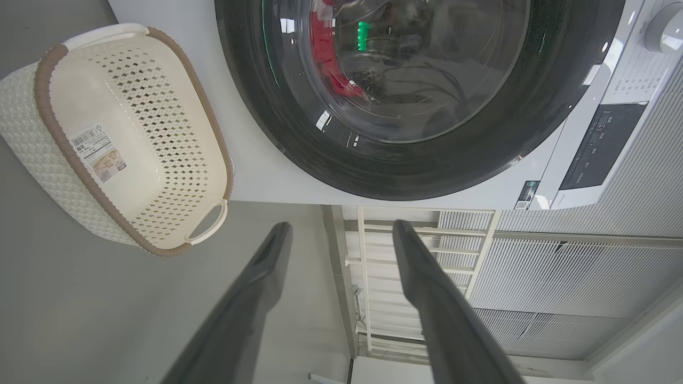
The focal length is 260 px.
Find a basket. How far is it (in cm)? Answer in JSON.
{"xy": [110, 131], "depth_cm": 39.8}
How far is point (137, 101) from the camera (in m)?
0.418
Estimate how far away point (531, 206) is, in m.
0.465
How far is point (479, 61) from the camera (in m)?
0.353
